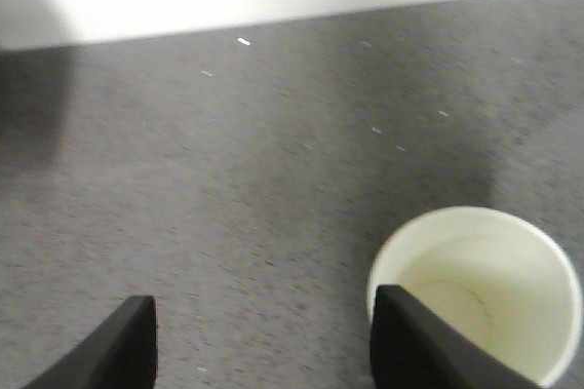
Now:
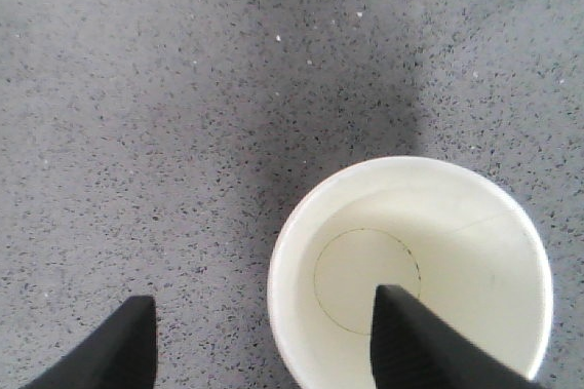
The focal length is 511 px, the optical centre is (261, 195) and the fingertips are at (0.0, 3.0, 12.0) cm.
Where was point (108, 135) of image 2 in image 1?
[237, 199]
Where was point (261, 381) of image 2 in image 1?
out of view
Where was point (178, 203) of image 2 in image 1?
[287, 252]
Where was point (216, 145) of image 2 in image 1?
[321, 209]
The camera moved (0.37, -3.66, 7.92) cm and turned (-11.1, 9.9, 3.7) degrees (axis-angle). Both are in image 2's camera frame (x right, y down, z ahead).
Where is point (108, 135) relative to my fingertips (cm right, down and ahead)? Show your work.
Same point in image 1: (237, 199)
Lens distortion: small
Corrected for the turn = (237, 199) rotated by (11.1, -9.9, -3.7) degrees = (142, 102)
Disparity in x = 142 - 108 = 34 px
Pixels from centre = 142 - 261 = -119 px
Depth = (focal length × move right - pixels from centre × move ahead) / disparity = (511 × 0.37 - (-119) × 7.92) / 34 = (189.07 - (-942.48)) / 34 = 1131.55 / 34 = 33.3 cm
Right of the camera = (x - centre x) × depth / focal length = (108 - 261) × 33.3 / 511 = -10.0 cm
Down from the camera = (y - centre y) × depth / focal length = (135 - 195) × 33.3 / 511 = -3.9 cm
From the fingertips = (right, down, depth) - fingertips = (-10.0, -3.9, 33.3) - (0.0, 3.0, 12.0) = (-10.0, -6.9, 21.3) cm
Would the fingertips close on that exact spot? no
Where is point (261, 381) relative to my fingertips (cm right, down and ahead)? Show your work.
Same point in image 1: out of view, so can't triangulate
Depth by eye ≈ 28.8 cm
Right of the camera = (x - centre x) × depth / focal length = (261 - 261) × 28.8 / 511 = 0.0 cm
Down from the camera = (y - centre y) × depth / focal length = (381 - 195) × 28.8 / 511 = 10.5 cm
From the fingertips = (right, down, depth) - fingertips = (0.0, 10.5, 28.8) - (0.0, 3.0, 12.0) = (0.0, 7.5, 16.8) cm
Would the fingertips close on that exact spot? no
